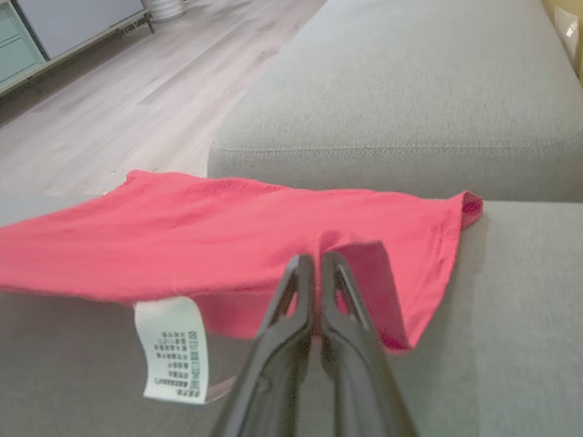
distance camera to the wooden floor @ x=120, y=92 (millimeters) = 2045
the point at x=459, y=284 z distance from camera (millimeters) = 265
the point at x=103, y=3 depth (millimeters) = 2539
depth to the point at x=416, y=3 (millimeters) = 822
measured distance the point at x=151, y=154 to the wooden floor @ x=120, y=92 (millimeters) = 845
